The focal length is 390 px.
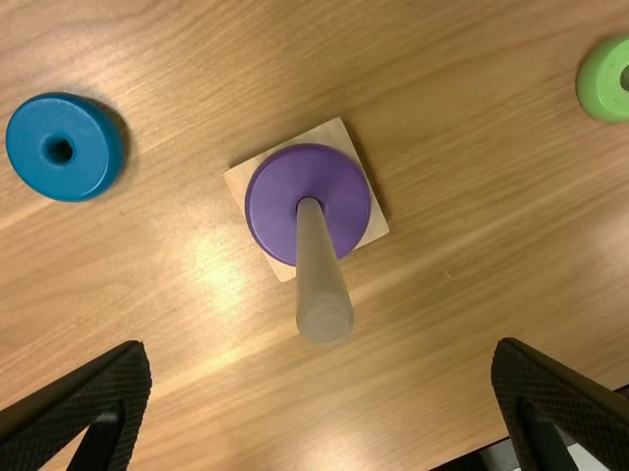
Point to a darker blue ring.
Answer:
[64,148]

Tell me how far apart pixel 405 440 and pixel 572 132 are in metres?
0.276

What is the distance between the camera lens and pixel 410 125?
0.261 m

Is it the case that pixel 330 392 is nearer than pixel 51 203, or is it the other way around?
pixel 51 203

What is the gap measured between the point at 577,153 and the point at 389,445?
0.276 meters

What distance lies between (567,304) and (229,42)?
1.038 ft

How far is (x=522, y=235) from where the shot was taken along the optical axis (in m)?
0.286

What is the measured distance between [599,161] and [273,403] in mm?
308

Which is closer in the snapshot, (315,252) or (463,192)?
(315,252)

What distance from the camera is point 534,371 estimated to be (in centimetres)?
7.1

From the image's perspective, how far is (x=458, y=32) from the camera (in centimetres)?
24.8

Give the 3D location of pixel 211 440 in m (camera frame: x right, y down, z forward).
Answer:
(-0.088, 0.172, 0.317)

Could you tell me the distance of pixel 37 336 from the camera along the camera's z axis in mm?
285

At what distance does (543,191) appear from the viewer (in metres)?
0.278

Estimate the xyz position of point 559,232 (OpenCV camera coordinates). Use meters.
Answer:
(0.182, -0.001, 0.287)

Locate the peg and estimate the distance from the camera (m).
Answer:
[322, 279], 0.118 m

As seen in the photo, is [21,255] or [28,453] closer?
[28,453]

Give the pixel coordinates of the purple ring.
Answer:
(271, 201)

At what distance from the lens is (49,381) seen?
29.5cm

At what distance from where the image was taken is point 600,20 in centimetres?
25.1
